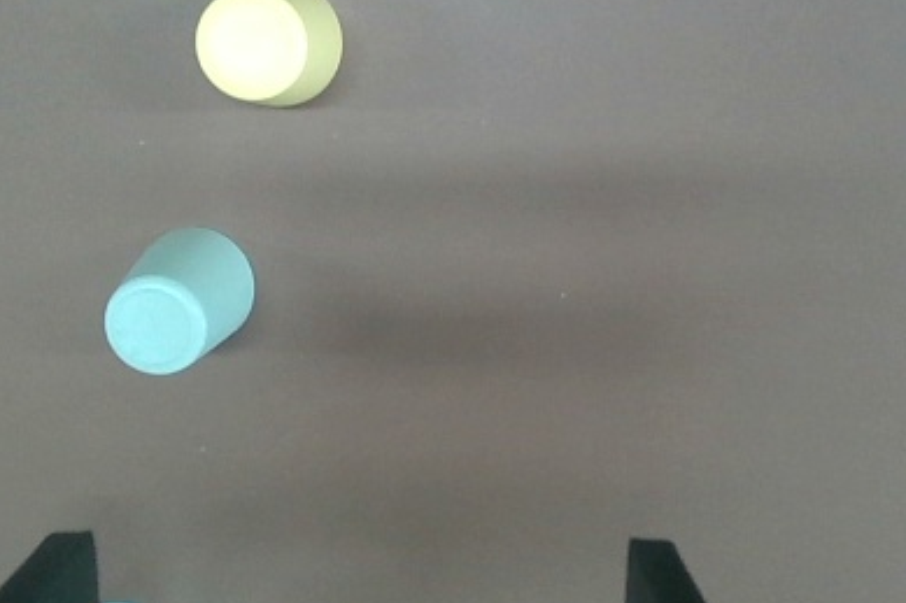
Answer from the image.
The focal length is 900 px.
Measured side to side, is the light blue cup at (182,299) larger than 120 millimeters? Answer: No
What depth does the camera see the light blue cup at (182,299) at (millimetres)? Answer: 484 millimeters
